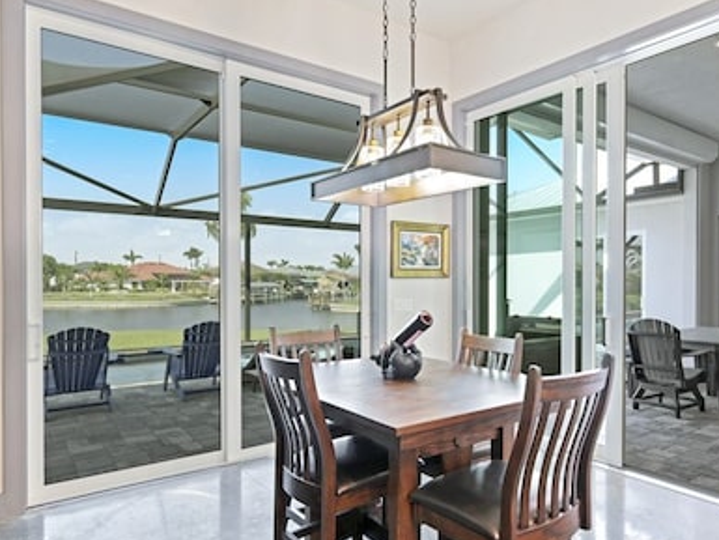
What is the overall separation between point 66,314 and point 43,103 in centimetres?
121

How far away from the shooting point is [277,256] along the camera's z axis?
13.5 ft

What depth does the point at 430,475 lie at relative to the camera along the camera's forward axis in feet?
7.56

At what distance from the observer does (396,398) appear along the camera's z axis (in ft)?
6.77

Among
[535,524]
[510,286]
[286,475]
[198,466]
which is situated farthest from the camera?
[510,286]

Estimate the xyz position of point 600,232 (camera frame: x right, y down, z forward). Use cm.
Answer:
(169, -26, 359)

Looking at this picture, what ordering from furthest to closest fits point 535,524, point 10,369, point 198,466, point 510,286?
point 510,286 → point 198,466 → point 10,369 → point 535,524

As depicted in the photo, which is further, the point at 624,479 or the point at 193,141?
the point at 193,141

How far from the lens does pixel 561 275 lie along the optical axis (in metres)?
3.90

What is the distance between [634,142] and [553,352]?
411cm

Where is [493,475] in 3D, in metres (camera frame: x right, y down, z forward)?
(0.46, 0.70, 1.78)

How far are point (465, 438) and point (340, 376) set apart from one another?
0.88m

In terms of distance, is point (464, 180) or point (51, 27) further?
point (51, 27)

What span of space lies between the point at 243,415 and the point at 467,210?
250 centimetres

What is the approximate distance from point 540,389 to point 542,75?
3.22 m

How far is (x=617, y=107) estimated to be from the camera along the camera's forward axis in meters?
3.45

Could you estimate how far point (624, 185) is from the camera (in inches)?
136

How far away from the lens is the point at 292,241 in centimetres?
419

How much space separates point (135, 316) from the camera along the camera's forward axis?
3742 millimetres

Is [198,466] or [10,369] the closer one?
[10,369]

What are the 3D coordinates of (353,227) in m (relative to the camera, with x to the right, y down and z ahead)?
(-0.02, -0.34, 4.45)

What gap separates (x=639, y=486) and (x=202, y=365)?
9.80 feet

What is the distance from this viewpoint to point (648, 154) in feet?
23.9
